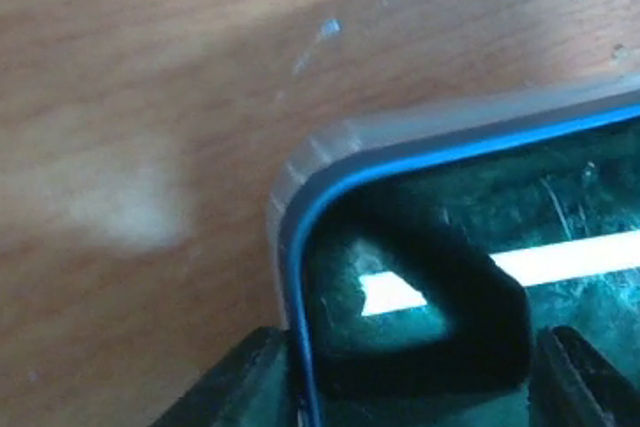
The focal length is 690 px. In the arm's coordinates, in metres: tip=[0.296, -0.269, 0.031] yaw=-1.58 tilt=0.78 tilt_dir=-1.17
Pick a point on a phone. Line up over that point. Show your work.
Phone: at (443, 230)
Going straight down, the gripper lands at: (414, 369)
Error right in the picture ~ 0.002 m
Error up in the picture ~ 0.021 m
Picture right, in the arm's axes = (cos(yaw), sin(yaw)) = (cos(-1.58), sin(-1.58)) = (-0.009, -1.000)
Picture up, in the arm's axes = (-sin(yaw), cos(yaw)) = (1.000, -0.009)
Move = error right * picture right + error up * picture up = 0.002 * (-0.009, -1.000) + 0.021 * (1.000, -0.009) = (0.021, -0.002) m
Goal = tip + move = (0.296, -0.269) + (0.021, -0.002) = (0.317, -0.271) m
Length of the move = sqrt(0.021**2 + (-0.002)**2) = 0.021 m
Lined up to begin with (within 0.02 m)? 0.021 >= 0.02, so no
